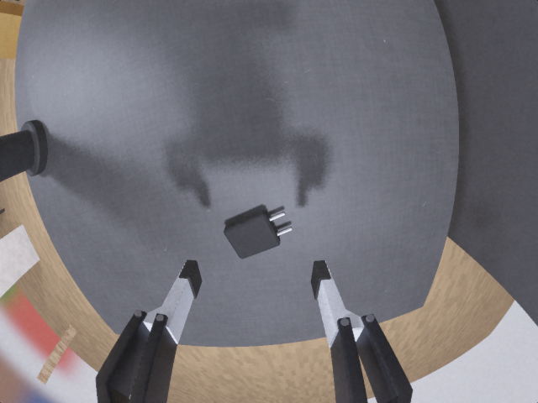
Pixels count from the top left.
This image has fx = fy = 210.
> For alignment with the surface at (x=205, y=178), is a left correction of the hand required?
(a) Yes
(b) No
(a)
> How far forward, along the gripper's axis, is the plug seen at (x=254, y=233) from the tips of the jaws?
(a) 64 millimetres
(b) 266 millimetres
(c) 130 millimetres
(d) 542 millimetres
(a)
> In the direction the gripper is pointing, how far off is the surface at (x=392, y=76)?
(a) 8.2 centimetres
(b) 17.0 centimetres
(a)
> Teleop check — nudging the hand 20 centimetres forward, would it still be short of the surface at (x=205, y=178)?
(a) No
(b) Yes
(a)
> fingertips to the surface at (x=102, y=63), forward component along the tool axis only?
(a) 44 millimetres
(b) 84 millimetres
(b)
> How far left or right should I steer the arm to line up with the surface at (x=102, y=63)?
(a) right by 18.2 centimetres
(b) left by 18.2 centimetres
(b)
